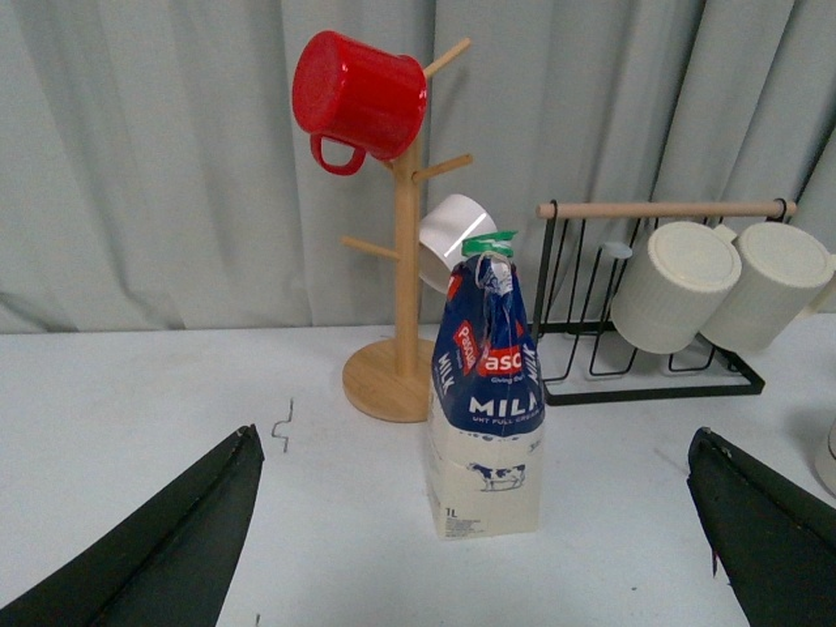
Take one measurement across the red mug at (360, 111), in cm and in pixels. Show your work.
Real size ≈ 9.0 cm
Endpoints: (293, 88), (418, 131)
Apparent size = √((418 − 293)² + (131 − 88)²) = 132 px
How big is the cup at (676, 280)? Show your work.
Real size ≈ 11.7 cm
Endpoints: (630, 341), (715, 230)
Apparent size = √((715 − 630)² + (341 − 230)²) = 140 px
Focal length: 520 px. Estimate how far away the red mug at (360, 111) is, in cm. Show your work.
Distance = focal length × real size / apparent size = 520 × 9.0 / 132 = 35.5 cm
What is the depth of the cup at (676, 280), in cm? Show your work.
Distance = focal length × real size / apparent size = 520 × 11.7 / 140 = 43.5 cm
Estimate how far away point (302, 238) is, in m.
0.526
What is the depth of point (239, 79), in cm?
43.9
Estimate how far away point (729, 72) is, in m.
0.464
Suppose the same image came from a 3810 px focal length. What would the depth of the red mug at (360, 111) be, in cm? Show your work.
Distance = focal length × real size / apparent size = 3810 × 9.0 / 132 = 259.8 cm
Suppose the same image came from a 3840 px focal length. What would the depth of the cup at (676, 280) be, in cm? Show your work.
Distance = focal length × real size / apparent size = 3840 × 11.7 / 140 = 320.9 cm
